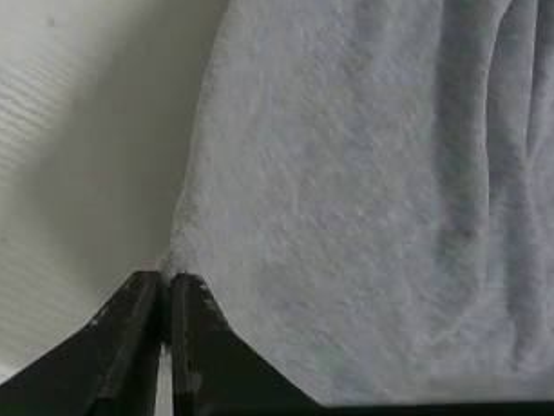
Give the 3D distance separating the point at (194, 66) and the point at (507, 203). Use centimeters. 18.3 centimeters.
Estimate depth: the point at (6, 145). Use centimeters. 19.3 centimeters.
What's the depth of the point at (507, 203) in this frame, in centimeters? 34.8 centimeters.
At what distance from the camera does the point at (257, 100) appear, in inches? 9.9 inches.
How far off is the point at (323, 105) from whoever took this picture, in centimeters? 27.2 centimeters.
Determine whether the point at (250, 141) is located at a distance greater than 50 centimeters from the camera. No.
